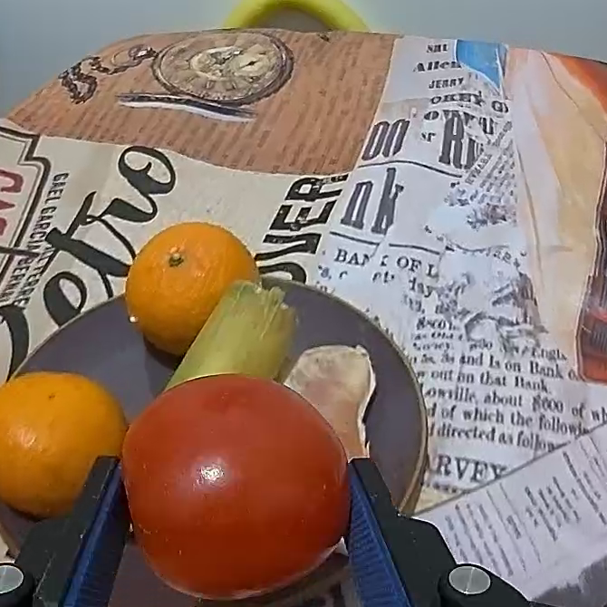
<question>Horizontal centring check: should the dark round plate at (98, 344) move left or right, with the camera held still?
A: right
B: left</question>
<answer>A: right</answer>
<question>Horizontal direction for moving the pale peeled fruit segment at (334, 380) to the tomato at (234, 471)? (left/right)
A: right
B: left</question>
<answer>B: left</answer>
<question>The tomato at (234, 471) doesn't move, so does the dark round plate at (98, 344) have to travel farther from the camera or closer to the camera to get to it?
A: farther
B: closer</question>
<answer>B: closer</answer>
